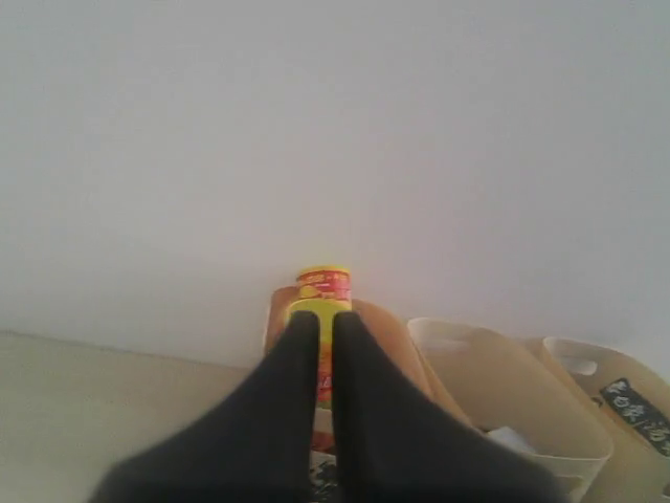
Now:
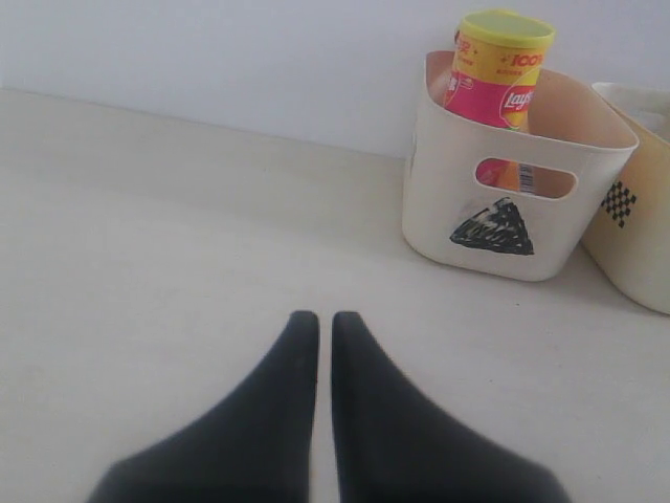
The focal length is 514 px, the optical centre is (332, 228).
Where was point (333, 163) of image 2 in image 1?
[181, 384]
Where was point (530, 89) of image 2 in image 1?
hidden
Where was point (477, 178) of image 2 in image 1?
hidden
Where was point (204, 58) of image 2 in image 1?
[55, 282]
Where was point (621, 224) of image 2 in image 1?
hidden
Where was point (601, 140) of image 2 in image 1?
hidden
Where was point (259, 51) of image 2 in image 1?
[112, 279]
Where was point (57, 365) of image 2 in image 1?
out of view
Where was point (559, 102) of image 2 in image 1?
[380, 332]
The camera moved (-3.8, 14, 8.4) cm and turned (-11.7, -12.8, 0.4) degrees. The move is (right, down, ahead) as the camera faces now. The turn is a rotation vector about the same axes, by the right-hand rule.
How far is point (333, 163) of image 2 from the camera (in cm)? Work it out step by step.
Match in image 1: (181, 384)
Lens distortion: small
With the camera's turn undone = (181, 384) rotated by (11.7, 12.8, -0.4) degrees = (304, 271)
Shift in y = 271 - 163 = 108 px
Pixels from centre = 271 - 228 = 43 px
Depth = (focal length × move down - pixels from centre × move ahead) / shift = (514 × 14 - 43 × 8.4) / 108 = (7196 - 361.2) / 108 = 6834.8 / 108 = 63.3 cm
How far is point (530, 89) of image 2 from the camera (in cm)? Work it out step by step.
Match in image 1: hidden, so can't triangulate
Estimated depth ≈ 39.9 cm
